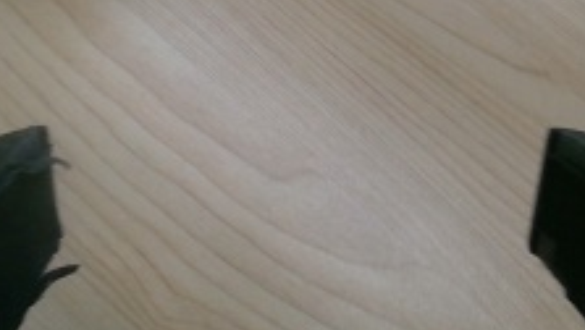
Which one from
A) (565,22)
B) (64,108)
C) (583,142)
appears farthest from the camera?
(565,22)

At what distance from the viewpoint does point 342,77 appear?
0.220 metres

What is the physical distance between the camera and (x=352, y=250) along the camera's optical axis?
0.212m

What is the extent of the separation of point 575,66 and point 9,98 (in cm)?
22.3

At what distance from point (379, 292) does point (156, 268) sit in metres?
0.080

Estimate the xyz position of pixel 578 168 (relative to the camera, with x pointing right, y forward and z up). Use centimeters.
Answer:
(4.1, 8.5, 0.0)

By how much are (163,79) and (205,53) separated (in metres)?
0.019

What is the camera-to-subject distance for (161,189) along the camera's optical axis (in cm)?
20.0

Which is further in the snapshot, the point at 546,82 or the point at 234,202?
the point at 546,82

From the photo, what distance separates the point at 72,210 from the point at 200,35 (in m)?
0.079

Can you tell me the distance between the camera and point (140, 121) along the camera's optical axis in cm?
20.2

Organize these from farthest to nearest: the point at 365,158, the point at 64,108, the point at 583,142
1. the point at 365,158
2. the point at 64,108
3. the point at 583,142

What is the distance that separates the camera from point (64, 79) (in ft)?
0.648

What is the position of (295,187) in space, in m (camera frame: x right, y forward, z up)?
(0.001, 0.211, -0.008)

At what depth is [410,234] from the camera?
0.218 m

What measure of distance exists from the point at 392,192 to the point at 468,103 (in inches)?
1.91

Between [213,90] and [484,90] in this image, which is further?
[484,90]

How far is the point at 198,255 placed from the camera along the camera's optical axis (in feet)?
0.658

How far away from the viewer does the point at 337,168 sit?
21.5cm

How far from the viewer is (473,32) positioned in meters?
0.234

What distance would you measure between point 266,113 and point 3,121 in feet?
0.306

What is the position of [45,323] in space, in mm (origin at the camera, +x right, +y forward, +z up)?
(-82, 187, -53)

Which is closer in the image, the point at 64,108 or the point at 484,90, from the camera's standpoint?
the point at 64,108
